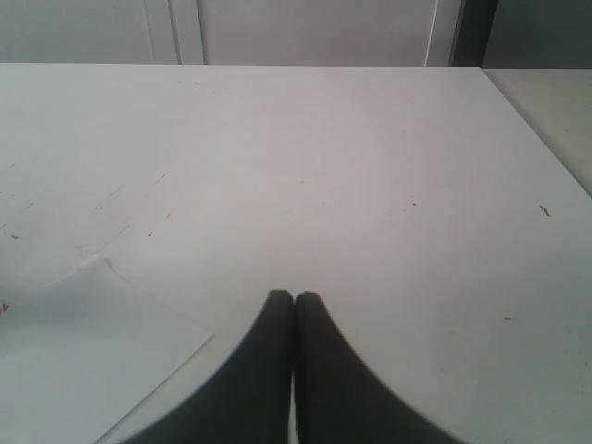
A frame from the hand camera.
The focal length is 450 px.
[INFO] forward gripper travel left to the white paper at (83,356): 5.6 in.
[INFO] sideways and up-down gripper shift to the white paper at (83,356): 5.2 in left, then 4.9 in down.
